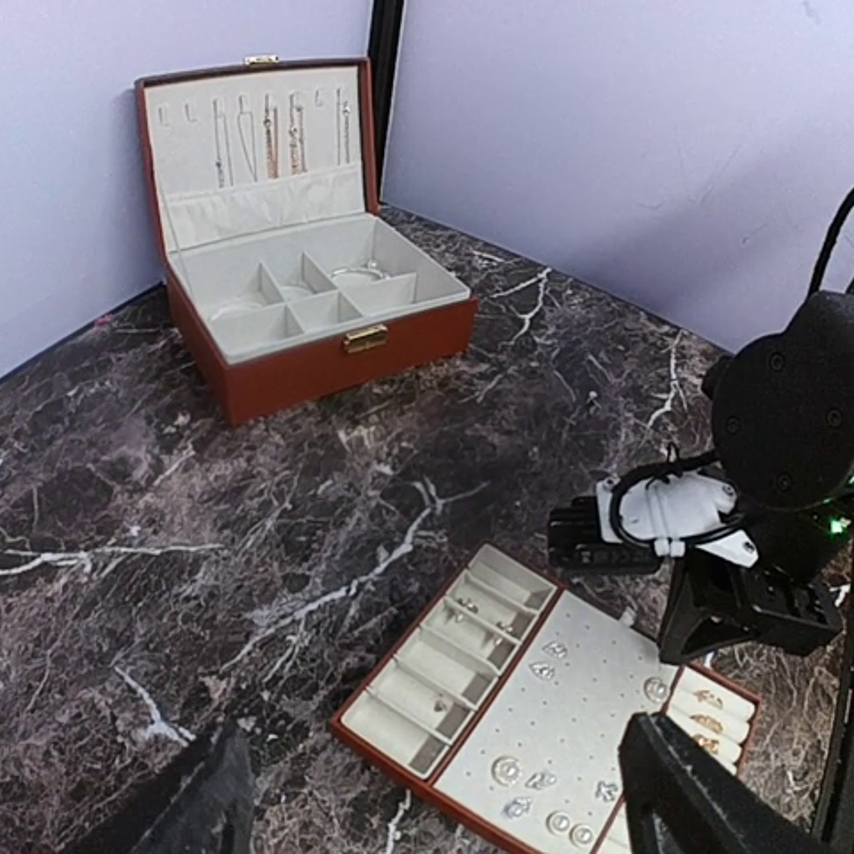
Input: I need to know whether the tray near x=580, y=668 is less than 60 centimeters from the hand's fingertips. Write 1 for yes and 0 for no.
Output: 1
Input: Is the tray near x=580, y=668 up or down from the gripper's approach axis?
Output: down
